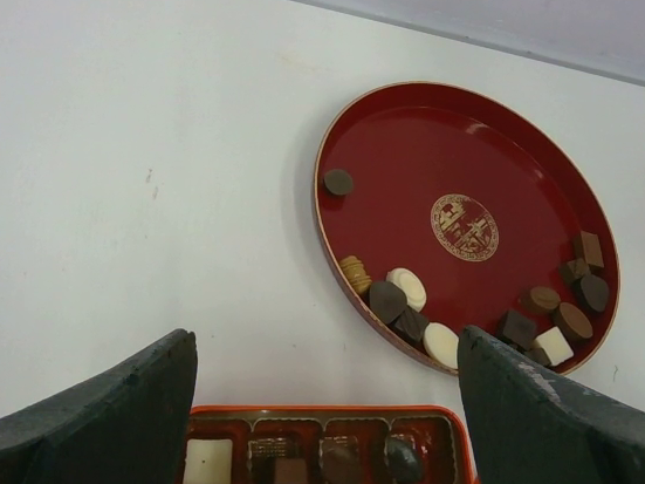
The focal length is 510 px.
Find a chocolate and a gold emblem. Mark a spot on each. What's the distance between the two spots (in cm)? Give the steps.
Chocolate: at (570, 319), depth ≈ 43.3 cm
Gold emblem: at (464, 225), depth ≈ 46.2 cm
Difference in the image plane ≈ 11.9 cm
Depth difference = 46.2 − 43.3 = 2.9 cm
Total distance = √(difference in the image plane² + depth difference²) = √(11.9² + 2.9²) = 12.2 cm
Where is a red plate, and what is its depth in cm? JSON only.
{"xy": [443, 155], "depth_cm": 49.1}
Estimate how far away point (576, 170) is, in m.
0.510
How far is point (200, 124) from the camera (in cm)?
42.3
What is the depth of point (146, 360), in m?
0.113
